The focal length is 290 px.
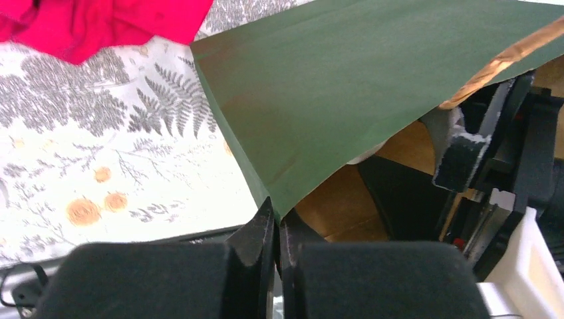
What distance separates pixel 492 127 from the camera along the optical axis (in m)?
0.10

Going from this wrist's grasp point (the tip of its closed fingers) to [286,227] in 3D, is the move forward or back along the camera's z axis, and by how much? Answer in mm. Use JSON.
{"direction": "back", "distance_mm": 51}

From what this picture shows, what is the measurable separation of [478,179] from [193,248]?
134mm

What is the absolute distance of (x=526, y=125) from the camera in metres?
0.13

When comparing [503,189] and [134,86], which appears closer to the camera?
[503,189]

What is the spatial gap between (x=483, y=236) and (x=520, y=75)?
0.07 m

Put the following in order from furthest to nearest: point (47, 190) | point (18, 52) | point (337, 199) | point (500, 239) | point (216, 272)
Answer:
point (47, 190), point (18, 52), point (337, 199), point (500, 239), point (216, 272)

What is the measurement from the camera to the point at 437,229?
170 mm

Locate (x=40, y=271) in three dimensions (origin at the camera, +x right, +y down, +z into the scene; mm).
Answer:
(-309, 139, 360)

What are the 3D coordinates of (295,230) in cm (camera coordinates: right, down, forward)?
(0.4, 2.3, 9.5)

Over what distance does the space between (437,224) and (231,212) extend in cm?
28.6

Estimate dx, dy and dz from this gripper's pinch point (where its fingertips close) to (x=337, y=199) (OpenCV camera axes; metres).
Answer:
(0.047, 0.012, 0.086)

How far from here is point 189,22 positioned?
33.4 centimetres

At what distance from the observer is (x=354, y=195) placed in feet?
0.78

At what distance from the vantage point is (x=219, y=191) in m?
0.39

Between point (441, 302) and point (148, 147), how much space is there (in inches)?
15.03

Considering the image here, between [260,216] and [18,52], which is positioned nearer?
[260,216]

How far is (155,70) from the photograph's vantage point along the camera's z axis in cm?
34.4

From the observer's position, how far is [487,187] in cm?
12.2

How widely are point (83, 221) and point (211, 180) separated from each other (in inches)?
6.63

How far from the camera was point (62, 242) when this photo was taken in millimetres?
362

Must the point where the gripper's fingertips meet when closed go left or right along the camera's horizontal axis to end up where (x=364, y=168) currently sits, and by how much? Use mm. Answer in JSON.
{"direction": "right", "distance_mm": 63}

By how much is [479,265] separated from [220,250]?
116mm

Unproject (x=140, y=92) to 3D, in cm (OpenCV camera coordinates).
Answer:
(-17.4, -8.6, 34.6)

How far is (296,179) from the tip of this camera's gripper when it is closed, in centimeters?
3.0

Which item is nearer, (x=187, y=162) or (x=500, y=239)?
(x=500, y=239)

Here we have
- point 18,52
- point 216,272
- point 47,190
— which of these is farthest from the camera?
point 47,190
